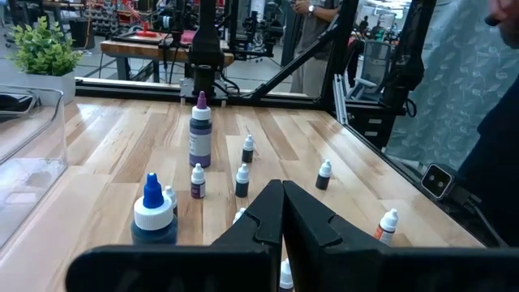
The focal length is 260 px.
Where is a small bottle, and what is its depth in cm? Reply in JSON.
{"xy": [325, 170], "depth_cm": 40.4}
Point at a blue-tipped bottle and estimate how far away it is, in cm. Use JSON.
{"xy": [154, 224], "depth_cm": 19.1}
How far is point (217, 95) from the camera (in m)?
0.714
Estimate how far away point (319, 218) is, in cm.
7.2
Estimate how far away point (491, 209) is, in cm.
38.4
